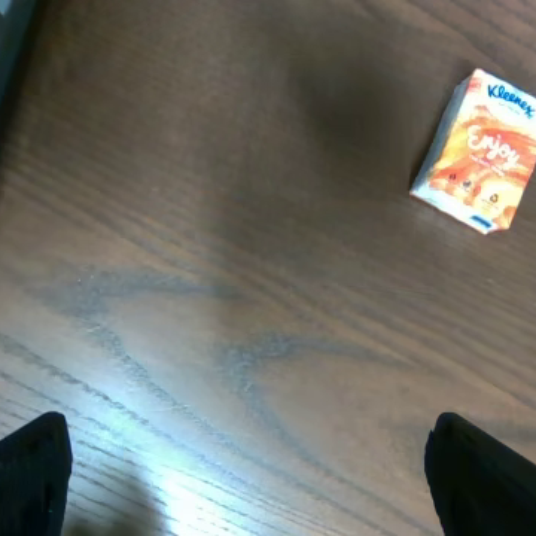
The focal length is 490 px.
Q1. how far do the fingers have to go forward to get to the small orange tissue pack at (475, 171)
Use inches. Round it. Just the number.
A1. 7

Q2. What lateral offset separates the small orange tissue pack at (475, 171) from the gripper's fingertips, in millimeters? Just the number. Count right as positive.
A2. +118

